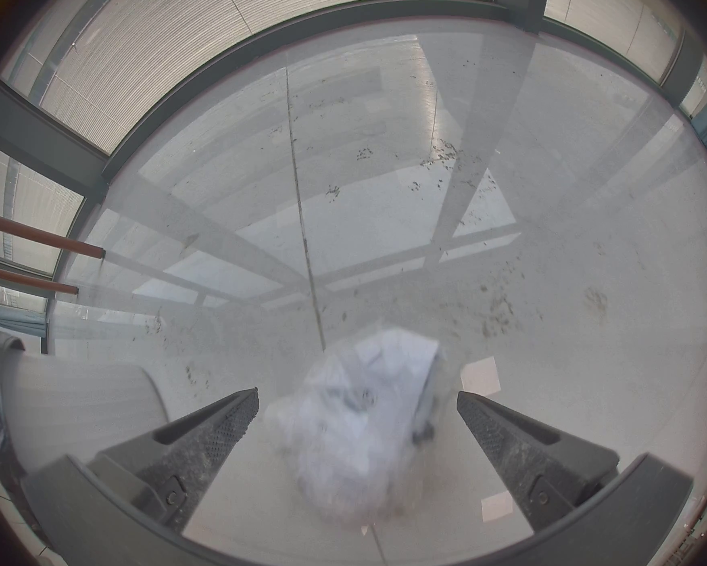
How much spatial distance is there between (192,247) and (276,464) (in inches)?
10.43

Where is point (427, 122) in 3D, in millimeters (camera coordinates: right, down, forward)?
(83, -185, 196)

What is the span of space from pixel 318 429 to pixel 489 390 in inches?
4.98

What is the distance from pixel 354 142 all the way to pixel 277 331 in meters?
0.213

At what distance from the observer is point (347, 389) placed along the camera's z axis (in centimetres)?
11.0

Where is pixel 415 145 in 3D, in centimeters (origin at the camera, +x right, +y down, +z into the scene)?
(6.3, -14.5, 19.2)

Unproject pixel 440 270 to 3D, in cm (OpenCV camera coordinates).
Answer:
(6.9, -1.1, 15.8)

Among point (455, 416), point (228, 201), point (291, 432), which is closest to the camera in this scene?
point (291, 432)

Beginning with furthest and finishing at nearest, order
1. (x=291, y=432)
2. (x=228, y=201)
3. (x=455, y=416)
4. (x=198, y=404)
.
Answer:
1. (x=228, y=201)
2. (x=198, y=404)
3. (x=455, y=416)
4. (x=291, y=432)

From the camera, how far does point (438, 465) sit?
12.0 centimetres

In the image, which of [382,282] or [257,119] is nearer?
[382,282]

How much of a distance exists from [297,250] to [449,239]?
134 mm

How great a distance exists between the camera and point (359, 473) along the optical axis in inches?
3.20

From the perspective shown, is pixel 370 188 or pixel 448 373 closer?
pixel 448 373

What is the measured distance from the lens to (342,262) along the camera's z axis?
0.581 ft

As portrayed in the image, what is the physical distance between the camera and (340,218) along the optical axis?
0.188 metres

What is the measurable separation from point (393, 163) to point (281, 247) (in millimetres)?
137

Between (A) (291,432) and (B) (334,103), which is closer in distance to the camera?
(A) (291,432)

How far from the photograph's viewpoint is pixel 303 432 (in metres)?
0.099

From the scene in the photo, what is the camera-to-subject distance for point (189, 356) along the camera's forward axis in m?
0.193

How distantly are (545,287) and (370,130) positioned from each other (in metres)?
0.238

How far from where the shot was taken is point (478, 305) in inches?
5.71

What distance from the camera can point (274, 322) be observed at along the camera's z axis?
17.8 cm
